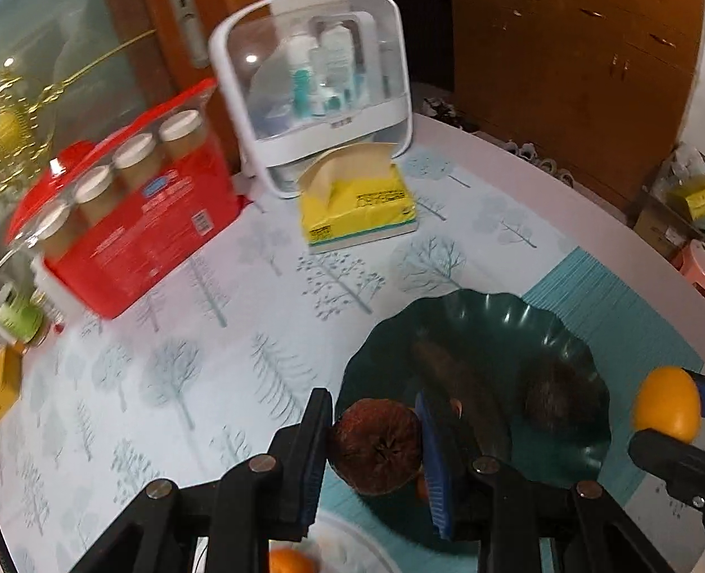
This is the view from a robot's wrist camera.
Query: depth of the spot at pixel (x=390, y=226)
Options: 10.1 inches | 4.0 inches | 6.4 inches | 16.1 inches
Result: 16.1 inches
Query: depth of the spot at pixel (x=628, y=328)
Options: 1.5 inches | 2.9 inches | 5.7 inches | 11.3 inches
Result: 11.3 inches
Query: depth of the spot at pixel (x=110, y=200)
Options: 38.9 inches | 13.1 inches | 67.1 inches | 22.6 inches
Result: 13.1 inches
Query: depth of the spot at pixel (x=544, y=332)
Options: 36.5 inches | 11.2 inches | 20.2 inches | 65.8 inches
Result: 11.2 inches
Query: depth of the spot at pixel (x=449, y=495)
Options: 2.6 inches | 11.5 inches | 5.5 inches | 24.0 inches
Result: 2.6 inches
